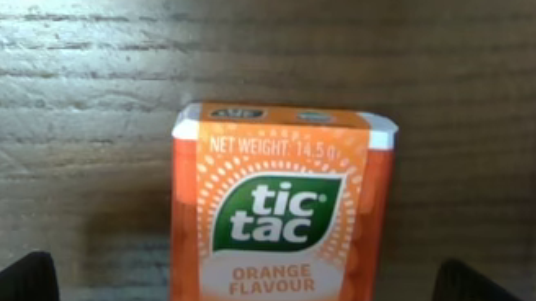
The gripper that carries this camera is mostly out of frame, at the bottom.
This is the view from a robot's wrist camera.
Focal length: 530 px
How far am I from the orange mint box at (x=281, y=241), measured at the fingertips? Tell me briefly. Answer: Looks like 1.4 centimetres.
